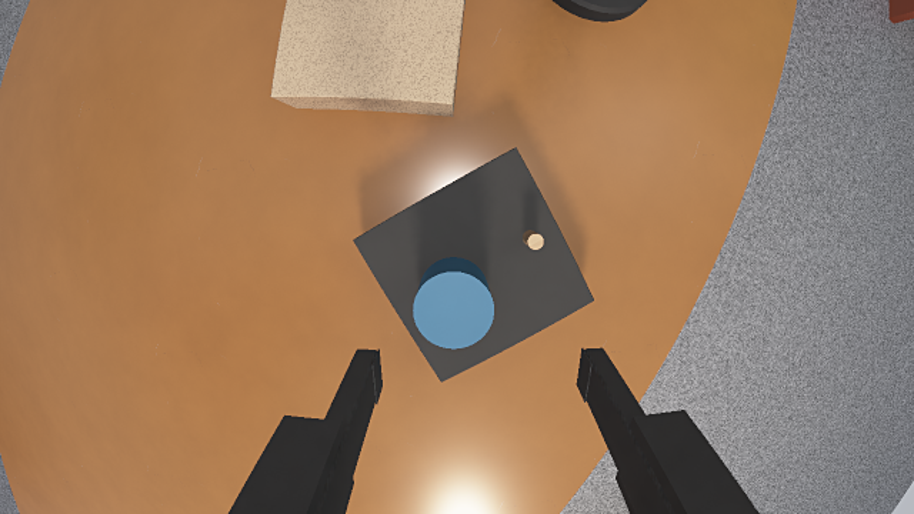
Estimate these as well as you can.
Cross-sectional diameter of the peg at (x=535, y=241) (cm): 0.9
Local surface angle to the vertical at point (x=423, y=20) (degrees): 90
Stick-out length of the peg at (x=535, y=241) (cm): 1.8
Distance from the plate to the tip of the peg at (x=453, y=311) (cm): 4.1
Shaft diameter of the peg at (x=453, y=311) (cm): 4.2
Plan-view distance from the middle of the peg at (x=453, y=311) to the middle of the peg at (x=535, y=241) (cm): 5.6
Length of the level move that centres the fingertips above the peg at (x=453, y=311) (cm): 2.1
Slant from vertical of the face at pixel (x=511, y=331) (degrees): 90
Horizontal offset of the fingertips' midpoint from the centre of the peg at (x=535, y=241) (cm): 6.0
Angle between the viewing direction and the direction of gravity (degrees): 10
